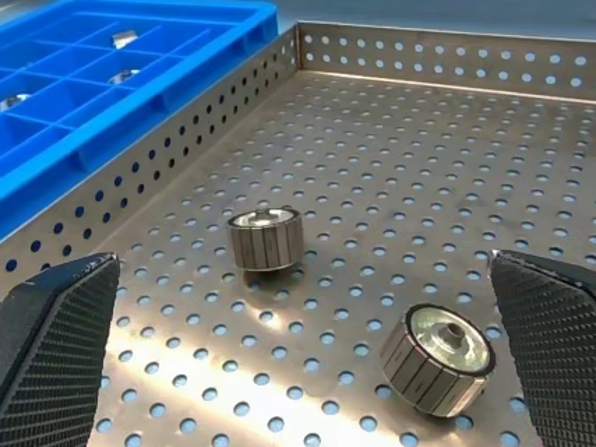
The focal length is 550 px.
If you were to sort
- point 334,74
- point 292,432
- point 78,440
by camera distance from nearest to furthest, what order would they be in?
point 78,440 < point 292,432 < point 334,74

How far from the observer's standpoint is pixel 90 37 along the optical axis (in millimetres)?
501

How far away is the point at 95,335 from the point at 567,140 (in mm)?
349

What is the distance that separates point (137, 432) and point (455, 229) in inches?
7.53

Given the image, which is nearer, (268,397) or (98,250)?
(268,397)

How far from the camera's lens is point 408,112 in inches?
16.05

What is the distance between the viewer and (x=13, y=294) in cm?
7.4

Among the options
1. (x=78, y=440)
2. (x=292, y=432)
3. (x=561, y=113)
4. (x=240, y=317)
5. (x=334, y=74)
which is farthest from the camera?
(x=334, y=74)

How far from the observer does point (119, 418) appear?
0.224 meters

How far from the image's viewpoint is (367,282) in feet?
0.909

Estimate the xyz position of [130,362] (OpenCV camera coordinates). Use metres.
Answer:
(-0.076, 0.063, 0.246)

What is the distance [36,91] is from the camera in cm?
43.9

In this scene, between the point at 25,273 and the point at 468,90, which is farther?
the point at 468,90

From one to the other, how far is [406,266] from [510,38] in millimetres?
208

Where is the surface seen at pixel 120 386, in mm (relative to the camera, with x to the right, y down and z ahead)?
(-78, 72, 236)

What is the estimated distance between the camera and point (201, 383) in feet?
0.774

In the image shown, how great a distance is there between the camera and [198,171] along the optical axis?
0.371m

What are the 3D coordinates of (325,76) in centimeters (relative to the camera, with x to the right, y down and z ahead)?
(2.3, -12.6, 47.3)

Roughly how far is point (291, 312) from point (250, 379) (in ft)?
0.135

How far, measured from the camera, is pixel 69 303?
7.5 centimetres

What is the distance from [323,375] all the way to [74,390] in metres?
0.171

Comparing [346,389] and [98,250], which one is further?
[98,250]

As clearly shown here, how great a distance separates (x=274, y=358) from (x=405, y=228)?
10.8 cm
